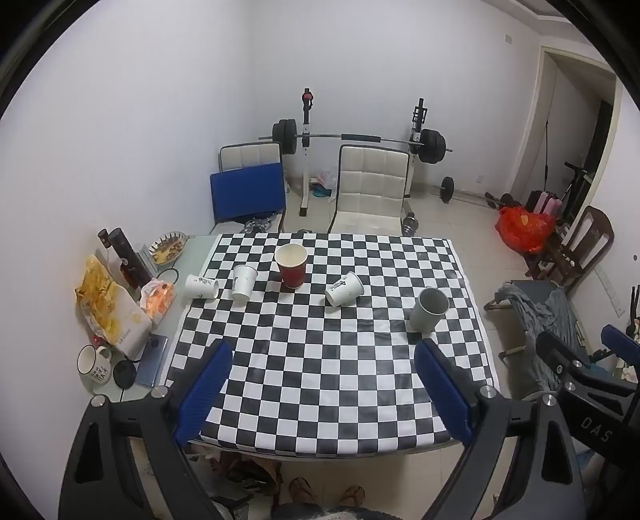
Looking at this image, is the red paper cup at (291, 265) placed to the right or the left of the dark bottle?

Right.

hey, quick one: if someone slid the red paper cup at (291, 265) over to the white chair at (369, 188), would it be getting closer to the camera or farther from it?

Farther.

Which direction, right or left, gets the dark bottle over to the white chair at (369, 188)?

Right.

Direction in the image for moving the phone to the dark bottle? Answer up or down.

Up.

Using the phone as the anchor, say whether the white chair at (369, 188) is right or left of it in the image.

Right.

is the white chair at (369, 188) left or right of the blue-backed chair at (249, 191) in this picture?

Right.

